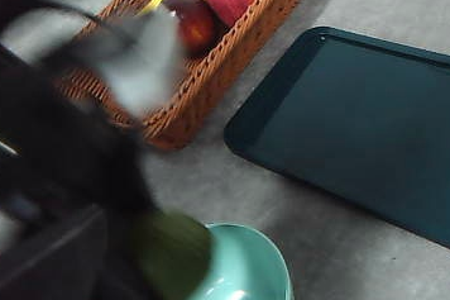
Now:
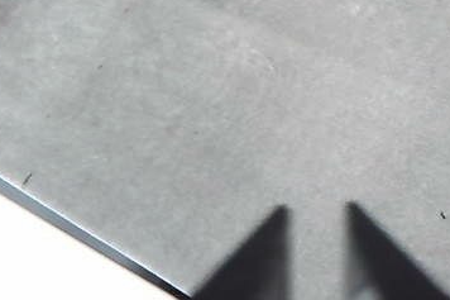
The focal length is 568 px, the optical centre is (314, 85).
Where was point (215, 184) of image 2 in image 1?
out of view
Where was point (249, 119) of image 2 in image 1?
out of view
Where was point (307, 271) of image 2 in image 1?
out of view
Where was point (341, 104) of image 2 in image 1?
out of view
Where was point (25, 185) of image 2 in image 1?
out of view
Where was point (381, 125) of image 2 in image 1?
out of view
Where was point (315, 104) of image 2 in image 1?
out of view
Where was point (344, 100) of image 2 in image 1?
out of view
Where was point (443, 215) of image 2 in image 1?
out of view
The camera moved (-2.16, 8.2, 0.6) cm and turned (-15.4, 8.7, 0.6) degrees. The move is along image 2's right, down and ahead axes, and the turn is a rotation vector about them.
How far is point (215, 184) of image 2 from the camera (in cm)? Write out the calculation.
Match in image 1: out of view, so can't triangulate
Depth by eye ≈ 36.2 cm
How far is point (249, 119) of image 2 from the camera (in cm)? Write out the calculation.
Match in image 1: out of view, so can't triangulate
Depth by eye ≈ 37.9 cm
